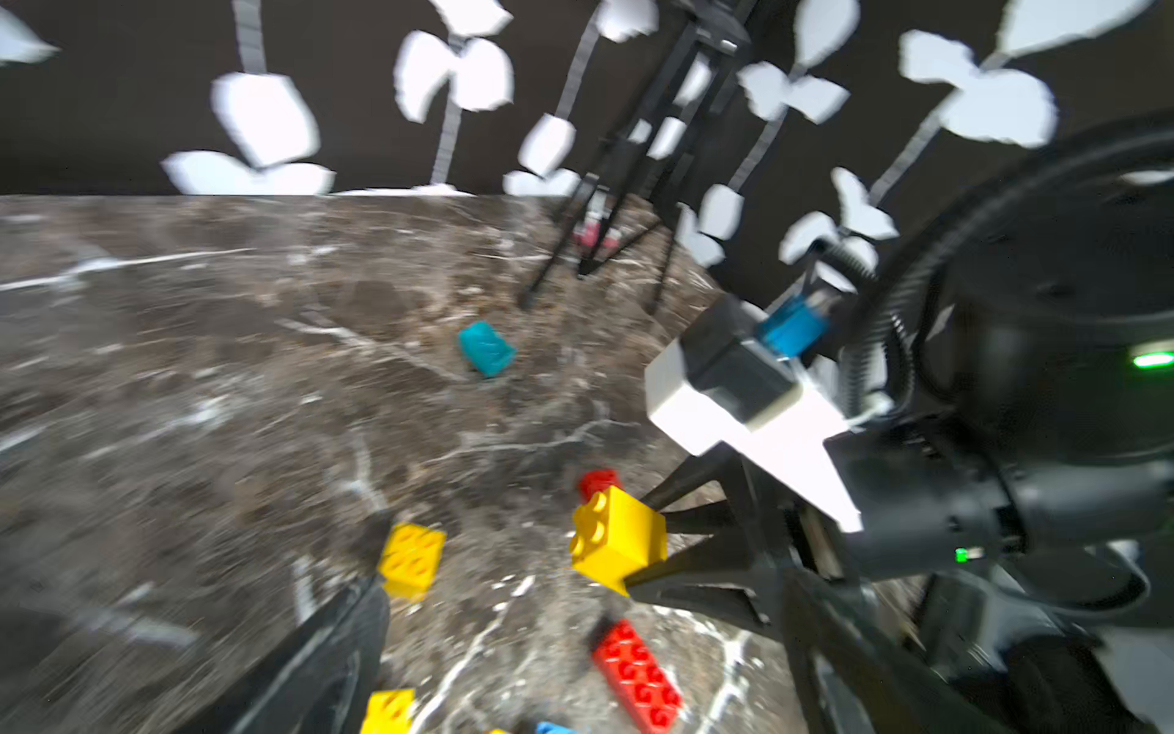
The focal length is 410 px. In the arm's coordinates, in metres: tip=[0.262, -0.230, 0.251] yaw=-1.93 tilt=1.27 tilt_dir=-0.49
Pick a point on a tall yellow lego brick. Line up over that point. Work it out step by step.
Tall yellow lego brick: pixel (621, 539)
Spot straight below the gripper: (428, 711)
Gap right in the image ≈ 0.059 m
Gap up in the image ≈ 0.051 m
Image right, in the arm's axes = (cos(yaw), sin(yaw)) = (cos(-1.93), sin(-1.93)) = (-0.352, -0.936)
Image up, in the arm's axes = (-sin(yaw), cos(yaw)) = (0.936, -0.352)
Move = gap right × image right + gap up × image up = 0.059 × (-0.352, -0.936) + 0.051 × (0.936, -0.352) = (0.027, -0.073) m
Target = tip + move = (0.262, -0.230) + (0.027, -0.073) = (0.289, -0.303) m
Distance to move = √(0.027² + (-0.073)²) = 0.078 m
Lined up to begin with (within 0.02 m)? 0.078 ≥ 0.02, so no
